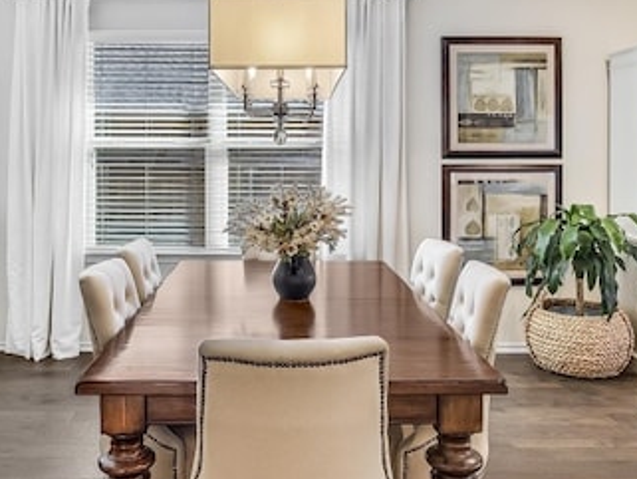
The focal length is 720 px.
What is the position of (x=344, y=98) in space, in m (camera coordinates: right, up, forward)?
(0.17, 0.94, 4.75)

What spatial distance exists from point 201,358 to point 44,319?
3.56m

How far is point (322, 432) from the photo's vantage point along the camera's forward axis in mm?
1620

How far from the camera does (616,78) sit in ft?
15.9

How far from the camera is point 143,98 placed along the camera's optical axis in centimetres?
487

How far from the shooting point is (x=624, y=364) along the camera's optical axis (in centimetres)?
457

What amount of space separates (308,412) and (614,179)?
13.1 feet

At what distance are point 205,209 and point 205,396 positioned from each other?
345 centimetres

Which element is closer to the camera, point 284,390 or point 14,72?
point 284,390

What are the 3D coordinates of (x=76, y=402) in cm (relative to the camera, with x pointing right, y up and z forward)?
(-131, -86, 398)

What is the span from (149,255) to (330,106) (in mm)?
1895

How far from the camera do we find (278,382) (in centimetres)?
158

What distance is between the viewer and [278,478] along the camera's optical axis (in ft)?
5.37

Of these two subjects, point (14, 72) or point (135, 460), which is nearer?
point (135, 460)

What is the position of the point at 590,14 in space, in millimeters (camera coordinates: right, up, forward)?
(1844, 1530, 4868)

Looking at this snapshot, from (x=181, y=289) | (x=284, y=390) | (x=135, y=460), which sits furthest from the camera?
(x=181, y=289)

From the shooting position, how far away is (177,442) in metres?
2.36

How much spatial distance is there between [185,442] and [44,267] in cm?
284

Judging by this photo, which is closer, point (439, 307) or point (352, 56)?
point (439, 307)

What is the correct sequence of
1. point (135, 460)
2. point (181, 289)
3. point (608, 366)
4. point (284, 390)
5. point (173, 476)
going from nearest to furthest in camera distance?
point (284, 390), point (135, 460), point (173, 476), point (181, 289), point (608, 366)

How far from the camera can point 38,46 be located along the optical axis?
4.58 meters

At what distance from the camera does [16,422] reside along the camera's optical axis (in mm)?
3712

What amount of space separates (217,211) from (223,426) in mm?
3448
